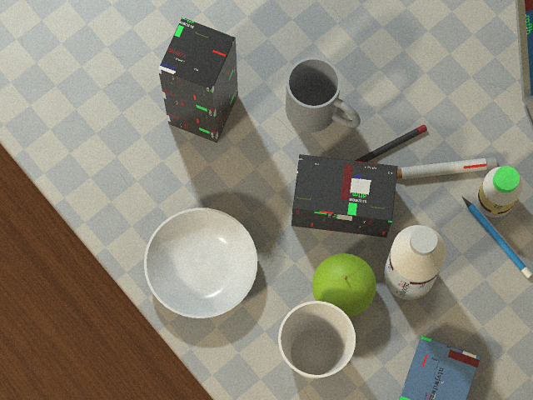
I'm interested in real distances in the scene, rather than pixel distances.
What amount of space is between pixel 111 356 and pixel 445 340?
0.846m

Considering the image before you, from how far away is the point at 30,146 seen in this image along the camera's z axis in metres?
1.829

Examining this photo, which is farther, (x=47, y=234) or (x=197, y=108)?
(x=47, y=234)

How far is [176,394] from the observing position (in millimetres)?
2435

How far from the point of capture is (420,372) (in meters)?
1.724

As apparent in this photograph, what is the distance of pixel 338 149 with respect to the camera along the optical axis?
1.829 meters

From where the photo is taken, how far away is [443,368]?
1725 mm

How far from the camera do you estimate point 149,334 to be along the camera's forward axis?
8.081 feet

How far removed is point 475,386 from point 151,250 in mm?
425

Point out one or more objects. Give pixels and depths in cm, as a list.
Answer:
- mug (316, 91): 184.7 cm
- marker (447, 167): 180.8 cm

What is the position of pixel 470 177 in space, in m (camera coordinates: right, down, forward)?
(0.256, -0.028, 1.820)

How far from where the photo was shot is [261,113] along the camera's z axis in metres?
1.842

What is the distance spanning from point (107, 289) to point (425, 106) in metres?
0.841

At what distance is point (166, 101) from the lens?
1751mm

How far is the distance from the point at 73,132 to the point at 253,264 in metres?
0.291

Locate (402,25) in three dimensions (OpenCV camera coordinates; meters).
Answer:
(0.176, -0.226, 1.876)

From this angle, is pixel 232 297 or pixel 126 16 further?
pixel 126 16

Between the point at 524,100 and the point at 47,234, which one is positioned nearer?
the point at 524,100
